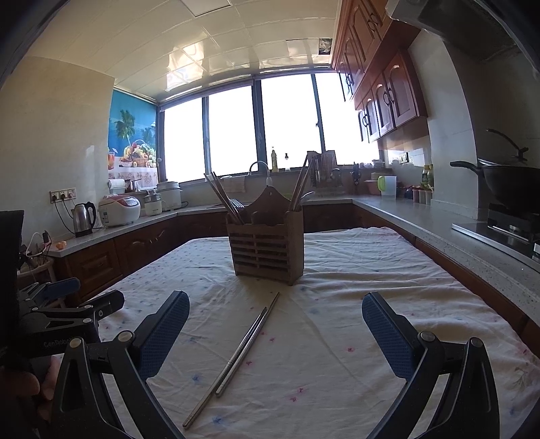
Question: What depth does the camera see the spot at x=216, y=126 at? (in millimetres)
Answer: 2142 millimetres

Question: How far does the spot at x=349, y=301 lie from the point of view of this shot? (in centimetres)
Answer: 30.2 centimetres

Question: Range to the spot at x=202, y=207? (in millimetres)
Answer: 1840 millimetres

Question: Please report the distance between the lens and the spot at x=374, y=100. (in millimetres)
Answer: 1202 millimetres

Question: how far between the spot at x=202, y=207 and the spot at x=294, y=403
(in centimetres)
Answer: 187.3 centimetres

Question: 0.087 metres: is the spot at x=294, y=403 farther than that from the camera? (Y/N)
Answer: Y

